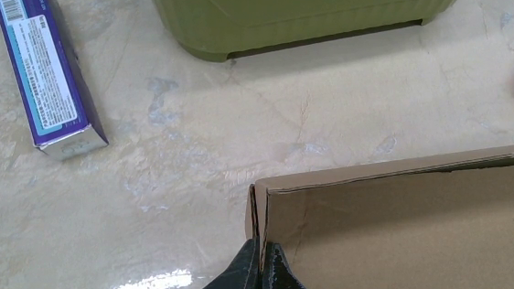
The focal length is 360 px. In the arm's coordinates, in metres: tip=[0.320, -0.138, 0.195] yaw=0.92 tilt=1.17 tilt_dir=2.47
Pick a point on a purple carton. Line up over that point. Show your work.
Purple carton: pixel (65, 125)
Spot straight below the gripper: (260, 282)
Offset right in the picture ≈ -0.173 m
Offset up in the picture ≈ 0.130 m
Picture right, in the arm's axes = (cos(yaw), sin(yaw)) = (cos(0.92), sin(0.92)) = (0.606, 0.796)
Picture up, in the arm's axes = (-sin(yaw), cos(yaw)) = (-0.796, 0.606)
Move = offset right · picture right + offset up · picture up = -0.173 · (0.606, 0.796) + 0.130 · (-0.796, 0.606) = (-0.208, -0.059) m
New position = tip + move = (0.320, -0.138) + (-0.208, -0.059) = (0.112, -0.197) m
Distance to move = √((-0.208)² + (-0.059)²) = 0.216 m
Lined up before moving (within 0.02 m)? 0.216 ≥ 0.02, so no
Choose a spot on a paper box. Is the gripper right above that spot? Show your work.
Paper box: pixel (452, 228)
Spot straight below the gripper: (260, 282)
Offset right in the picture ≈ 0.093 m
Offset up in the picture ≈ 0.014 m
Picture right, in the arm's axes = (cos(yaw), sin(yaw)) = (cos(0.92), sin(0.92)) = (0.606, 0.796)
Picture up, in the arm's axes = (-sin(yaw), cos(yaw)) = (-0.796, 0.606)
Move = offset right · picture right + offset up · picture up = 0.093 · (0.606, 0.796) + 0.014 · (-0.796, 0.606) = (0.045, 0.083) m
New position = tip + move = (0.320, -0.138) + (0.045, 0.083) = (0.365, -0.055) m
Distance to move = √(0.045² + 0.083²) = 0.094 m
Lined up (within 0.02 m)? 0.094 ≥ 0.02, so no
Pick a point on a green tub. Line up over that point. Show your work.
Green tub: pixel (219, 11)
Spot straight below the gripper: (260, 282)
Offset right in the picture ≈ -0.040 m
Offset up in the picture ≈ 0.219 m
Picture right, in the arm's axes = (cos(yaw), sin(yaw)) = (cos(0.92), sin(0.92)) = (0.606, 0.796)
Picture up, in the arm's axes = (-sin(yaw), cos(yaw)) = (-0.796, 0.606)
Move = offset right · picture right + offset up · picture up = -0.040 · (0.606, 0.796) + 0.219 · (-0.796, 0.606) = (-0.199, 0.101) m
New position = tip + move = (0.320, -0.138) + (-0.199, 0.101) = (0.121, -0.037) m
Distance to move = √((-0.199)² + 0.101²) = 0.223 m
Lined up before moving (within 0.02 m)? 0.223 ≥ 0.02, so no
